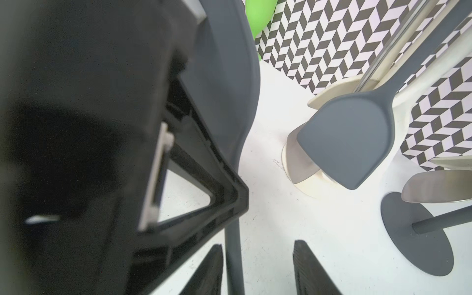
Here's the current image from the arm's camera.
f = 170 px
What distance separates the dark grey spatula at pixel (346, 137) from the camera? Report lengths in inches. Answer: 7.0
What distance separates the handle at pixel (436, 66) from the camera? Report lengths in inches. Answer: 5.6
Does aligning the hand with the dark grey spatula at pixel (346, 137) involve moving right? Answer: Yes
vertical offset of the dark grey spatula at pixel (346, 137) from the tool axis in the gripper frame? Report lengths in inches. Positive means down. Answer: -0.8
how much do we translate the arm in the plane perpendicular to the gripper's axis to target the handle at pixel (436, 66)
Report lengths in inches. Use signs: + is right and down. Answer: [6.6, -3.4]
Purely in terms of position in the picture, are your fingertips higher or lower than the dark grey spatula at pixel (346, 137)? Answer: Lower
